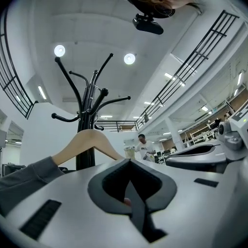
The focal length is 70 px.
- Give me the depth of the black coat rack at x=88, y=104. A rough figure will do.
- 0.3m.
- How far would I have to move to get from the black coat rack at x=88, y=104 to the surface at x=118, y=86 in a straight line? A rough figure will do.
- 5.3m.
- Along the viewing direction, how far away is the surface at x=152, y=59? A rough figure will do.
- 3.4m.
- How far away from the viewer does the surface at x=115, y=144 sit? A rough figure will do.
- 2.6m.
- What's the length of the vector from the surface at x=101, y=99 to the surface at x=140, y=82? A rough figure will do.
- 5.6m.
